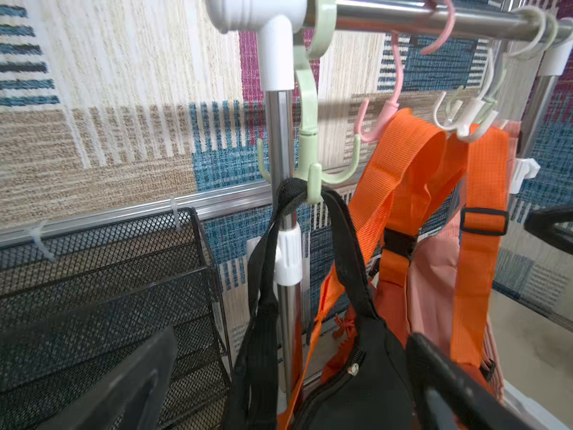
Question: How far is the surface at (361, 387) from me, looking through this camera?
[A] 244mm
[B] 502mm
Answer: A

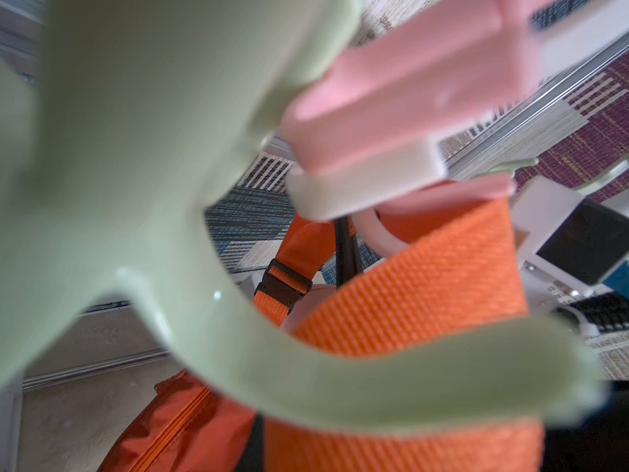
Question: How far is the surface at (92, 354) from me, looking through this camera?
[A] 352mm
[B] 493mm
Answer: A

